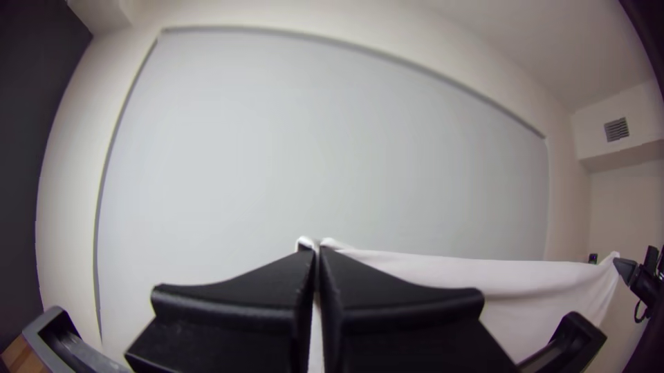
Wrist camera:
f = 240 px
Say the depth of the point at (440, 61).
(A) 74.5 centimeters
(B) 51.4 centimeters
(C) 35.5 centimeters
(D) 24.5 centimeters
A
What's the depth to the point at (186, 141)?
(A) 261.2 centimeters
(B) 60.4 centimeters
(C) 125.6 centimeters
B
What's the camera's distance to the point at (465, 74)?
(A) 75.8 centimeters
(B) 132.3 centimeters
A
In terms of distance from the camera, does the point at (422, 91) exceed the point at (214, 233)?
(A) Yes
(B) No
A
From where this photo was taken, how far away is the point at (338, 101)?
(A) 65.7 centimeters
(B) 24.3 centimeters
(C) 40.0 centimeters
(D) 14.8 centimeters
A
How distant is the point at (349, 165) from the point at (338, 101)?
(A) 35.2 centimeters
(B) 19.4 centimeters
B
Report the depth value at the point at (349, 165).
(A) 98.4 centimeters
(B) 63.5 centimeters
B
